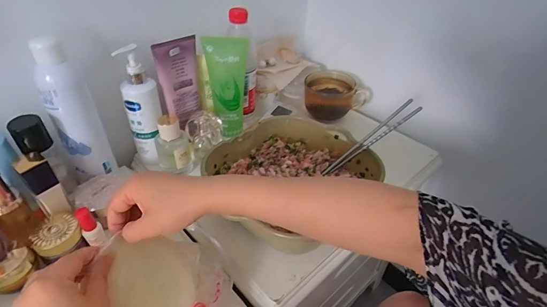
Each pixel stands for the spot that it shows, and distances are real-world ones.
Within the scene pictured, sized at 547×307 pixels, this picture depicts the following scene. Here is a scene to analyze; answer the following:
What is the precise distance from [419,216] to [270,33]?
0.554m

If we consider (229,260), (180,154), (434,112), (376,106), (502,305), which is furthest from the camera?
(376,106)

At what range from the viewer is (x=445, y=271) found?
0.273 metres

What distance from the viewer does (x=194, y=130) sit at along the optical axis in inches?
21.84

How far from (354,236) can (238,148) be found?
0.908 feet

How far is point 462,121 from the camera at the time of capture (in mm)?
817

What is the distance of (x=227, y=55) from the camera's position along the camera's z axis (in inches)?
20.81

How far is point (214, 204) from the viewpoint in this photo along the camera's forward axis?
0.317 m

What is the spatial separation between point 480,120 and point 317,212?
0.693m

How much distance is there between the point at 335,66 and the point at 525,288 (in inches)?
29.21

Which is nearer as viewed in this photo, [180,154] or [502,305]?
[502,305]

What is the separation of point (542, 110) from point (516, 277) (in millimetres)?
694

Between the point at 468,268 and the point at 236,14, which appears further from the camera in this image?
the point at 236,14

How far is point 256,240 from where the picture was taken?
1.457 feet

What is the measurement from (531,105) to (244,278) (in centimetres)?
71.4

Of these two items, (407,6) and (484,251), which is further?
(407,6)

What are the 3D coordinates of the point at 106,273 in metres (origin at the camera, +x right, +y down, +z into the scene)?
(-0.165, 0.118, 0.323)

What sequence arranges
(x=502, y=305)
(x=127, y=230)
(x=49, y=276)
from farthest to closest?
(x=127, y=230) → (x=49, y=276) → (x=502, y=305)

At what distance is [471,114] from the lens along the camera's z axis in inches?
30.62

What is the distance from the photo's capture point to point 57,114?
42.8 centimetres

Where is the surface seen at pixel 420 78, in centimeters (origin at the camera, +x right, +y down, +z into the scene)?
(32.7, -16.6, 73.2)

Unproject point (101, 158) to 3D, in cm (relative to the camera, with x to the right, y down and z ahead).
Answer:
(-25.8, 0.7, 49.2)

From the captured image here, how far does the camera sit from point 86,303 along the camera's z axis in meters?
0.275
